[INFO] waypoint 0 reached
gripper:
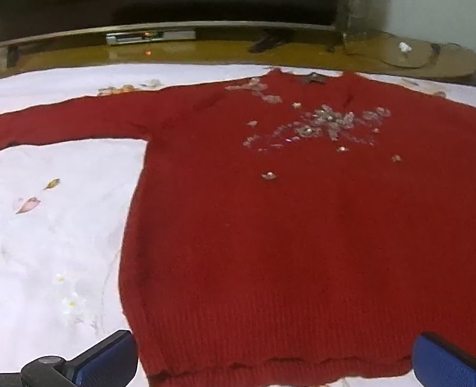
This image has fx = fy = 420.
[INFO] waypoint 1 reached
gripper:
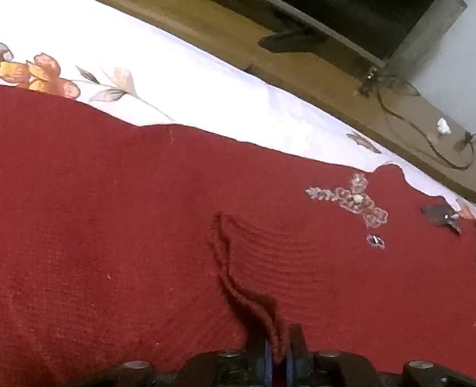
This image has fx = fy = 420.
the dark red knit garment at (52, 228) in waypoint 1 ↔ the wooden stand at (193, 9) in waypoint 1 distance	572 mm.
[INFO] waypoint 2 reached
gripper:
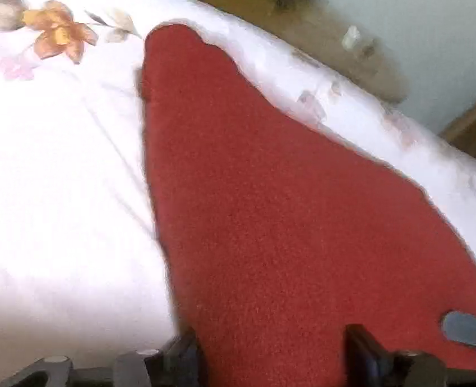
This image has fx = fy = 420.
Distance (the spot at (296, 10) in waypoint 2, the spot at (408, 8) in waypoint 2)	483 mm.
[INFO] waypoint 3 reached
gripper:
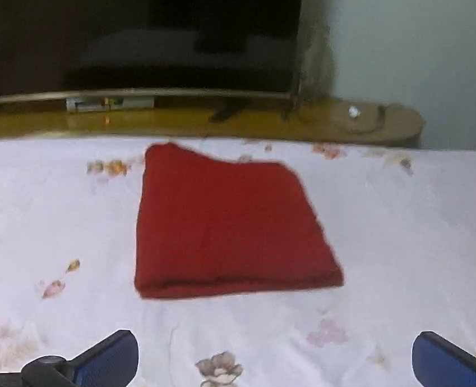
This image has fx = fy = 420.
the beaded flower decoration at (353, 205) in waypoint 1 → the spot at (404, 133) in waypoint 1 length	518 mm.
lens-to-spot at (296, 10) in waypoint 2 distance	849 mm.
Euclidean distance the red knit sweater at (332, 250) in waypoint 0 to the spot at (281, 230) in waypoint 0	51 mm.
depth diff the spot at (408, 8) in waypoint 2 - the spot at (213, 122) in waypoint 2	911 mm.
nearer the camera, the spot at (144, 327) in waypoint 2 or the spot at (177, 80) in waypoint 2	The spot at (144, 327) in waypoint 2.
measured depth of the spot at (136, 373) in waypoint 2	91 mm.
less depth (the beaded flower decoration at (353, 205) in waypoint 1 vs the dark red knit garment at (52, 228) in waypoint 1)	The dark red knit garment.
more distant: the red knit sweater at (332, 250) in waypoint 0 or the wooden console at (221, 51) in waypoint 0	The wooden console.
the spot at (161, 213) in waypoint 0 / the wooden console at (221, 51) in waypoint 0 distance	790 mm.
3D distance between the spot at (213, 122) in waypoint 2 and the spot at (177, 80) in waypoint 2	37 mm.
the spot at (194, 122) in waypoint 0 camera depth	559 mm.
